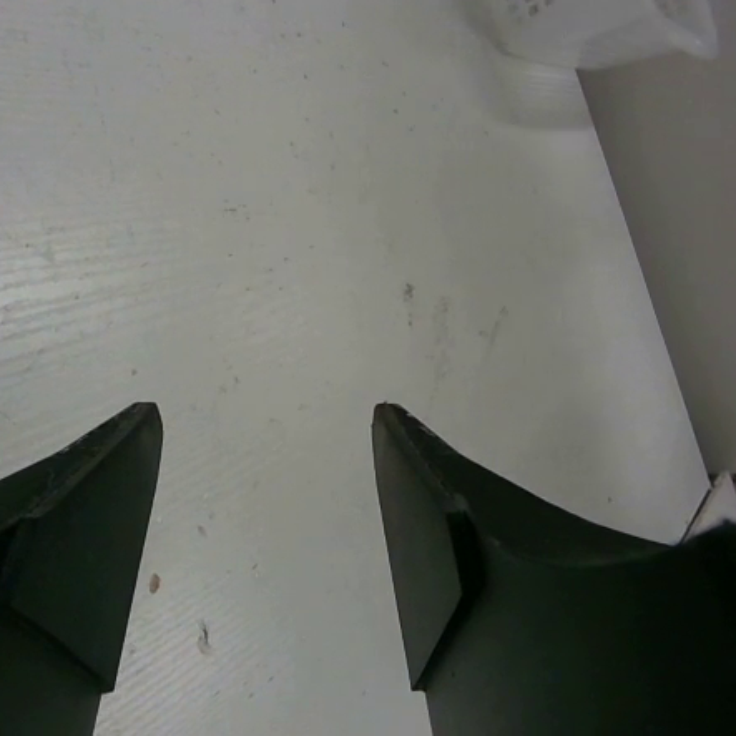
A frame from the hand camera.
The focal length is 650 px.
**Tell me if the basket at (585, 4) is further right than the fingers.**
Yes

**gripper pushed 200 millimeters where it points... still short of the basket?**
Yes

